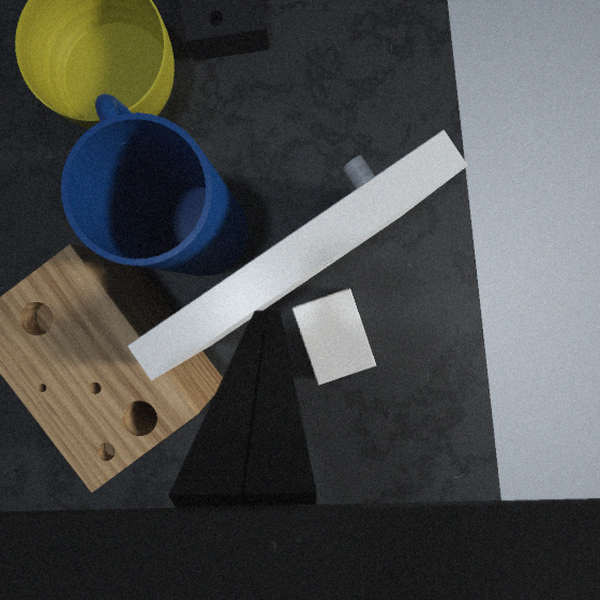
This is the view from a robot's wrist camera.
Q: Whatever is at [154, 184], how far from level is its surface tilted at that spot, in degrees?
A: 90
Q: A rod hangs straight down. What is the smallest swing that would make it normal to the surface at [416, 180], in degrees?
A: 0
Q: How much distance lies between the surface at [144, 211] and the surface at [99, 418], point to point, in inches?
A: 5
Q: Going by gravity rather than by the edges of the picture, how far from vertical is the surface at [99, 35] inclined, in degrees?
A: 90
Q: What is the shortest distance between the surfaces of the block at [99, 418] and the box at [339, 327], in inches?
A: 3
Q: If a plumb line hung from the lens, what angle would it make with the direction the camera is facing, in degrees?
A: 1
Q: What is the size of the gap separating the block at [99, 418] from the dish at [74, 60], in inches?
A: 3
